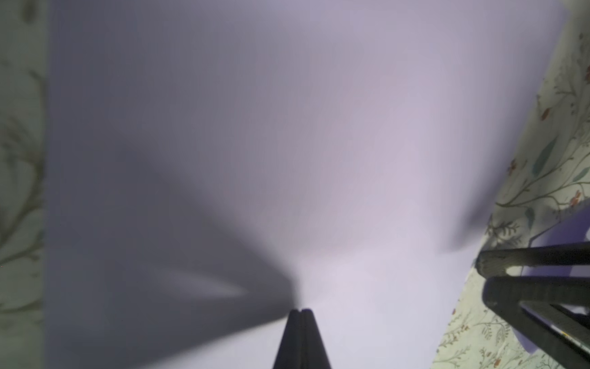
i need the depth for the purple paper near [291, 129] 3.0 inches
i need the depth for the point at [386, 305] 4.8 inches
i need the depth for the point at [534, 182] 6.2 inches
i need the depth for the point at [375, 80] 3.2 inches
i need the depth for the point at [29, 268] 2.4 inches
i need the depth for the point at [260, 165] 3.0 inches
